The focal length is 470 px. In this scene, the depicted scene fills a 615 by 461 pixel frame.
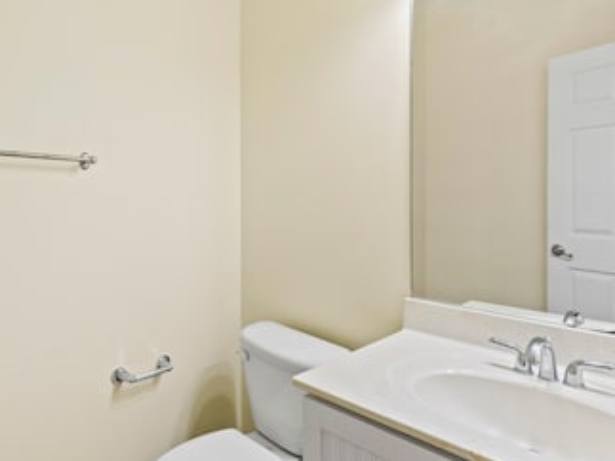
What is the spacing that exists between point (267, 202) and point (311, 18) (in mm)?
693

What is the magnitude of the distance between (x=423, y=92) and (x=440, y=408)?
33.1 inches

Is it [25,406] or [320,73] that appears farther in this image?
[320,73]

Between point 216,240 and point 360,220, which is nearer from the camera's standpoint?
point 360,220

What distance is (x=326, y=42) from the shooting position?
1.57 m

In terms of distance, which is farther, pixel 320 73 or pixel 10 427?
pixel 320 73

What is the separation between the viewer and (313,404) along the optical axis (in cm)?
107

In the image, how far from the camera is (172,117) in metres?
1.63

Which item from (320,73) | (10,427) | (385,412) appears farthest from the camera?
(320,73)

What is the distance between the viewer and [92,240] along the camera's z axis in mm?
1432

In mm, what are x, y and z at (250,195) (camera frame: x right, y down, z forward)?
(-244, -150, 1881)

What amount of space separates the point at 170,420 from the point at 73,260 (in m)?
0.71

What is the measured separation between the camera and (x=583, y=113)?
1166 mm

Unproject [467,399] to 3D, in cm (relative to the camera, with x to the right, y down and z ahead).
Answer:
(34, 37, 113)

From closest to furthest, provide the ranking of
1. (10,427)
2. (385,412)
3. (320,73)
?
(385,412) → (10,427) → (320,73)

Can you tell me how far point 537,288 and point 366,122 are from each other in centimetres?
66

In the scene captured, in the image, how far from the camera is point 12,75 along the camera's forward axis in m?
1.20

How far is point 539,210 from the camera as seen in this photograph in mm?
1251

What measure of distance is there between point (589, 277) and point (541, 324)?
15cm

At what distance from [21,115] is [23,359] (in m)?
0.71

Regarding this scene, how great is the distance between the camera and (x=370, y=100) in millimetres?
1489

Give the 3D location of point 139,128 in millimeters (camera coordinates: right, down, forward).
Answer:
(-584, -354, 1529)

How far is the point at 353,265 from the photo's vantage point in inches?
62.3
